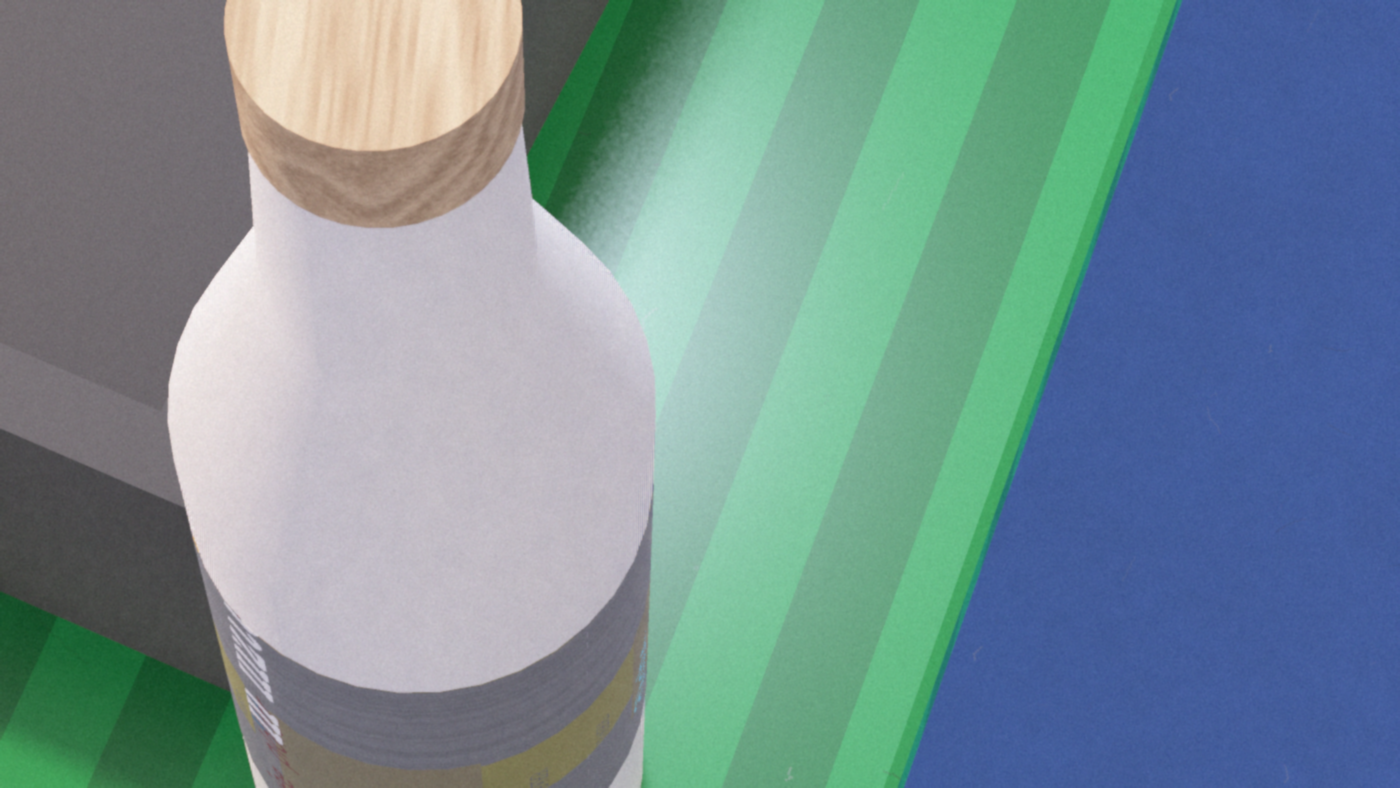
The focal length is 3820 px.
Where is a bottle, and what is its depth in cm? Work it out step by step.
Pixel: (414, 422)
Edge pixels: (169, 394), (654, 394)
Apparent size = 654 - 169 = 485 px
True size ≈ 5.9 cm
Distance from the camera = focal length * true size / apparent size = 3820 * 5.9 / 485 = 46.5 cm
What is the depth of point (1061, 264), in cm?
63.4
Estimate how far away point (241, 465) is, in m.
0.449
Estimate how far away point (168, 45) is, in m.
0.643
